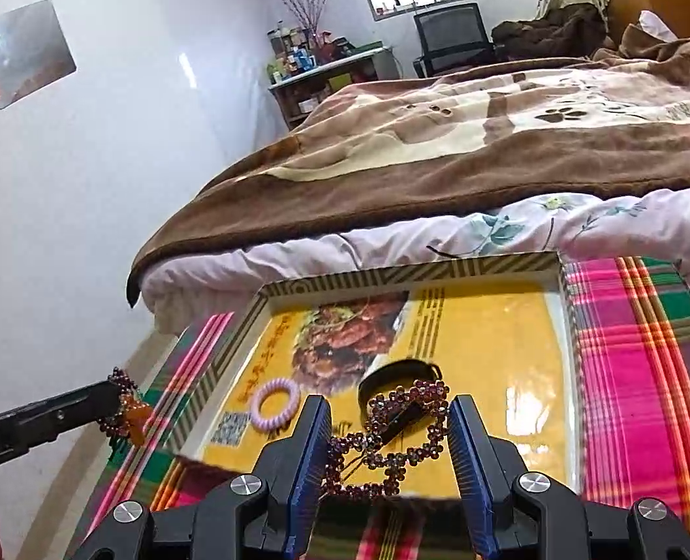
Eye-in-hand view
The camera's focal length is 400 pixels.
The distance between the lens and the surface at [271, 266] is 705mm.
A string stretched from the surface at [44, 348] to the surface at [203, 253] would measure 850mm.
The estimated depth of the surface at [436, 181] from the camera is 721mm.
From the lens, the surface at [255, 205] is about 878mm away.
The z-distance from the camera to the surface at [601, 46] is 1659mm.
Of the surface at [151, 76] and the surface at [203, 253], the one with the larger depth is the surface at [151, 76].
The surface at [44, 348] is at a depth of 1083mm.
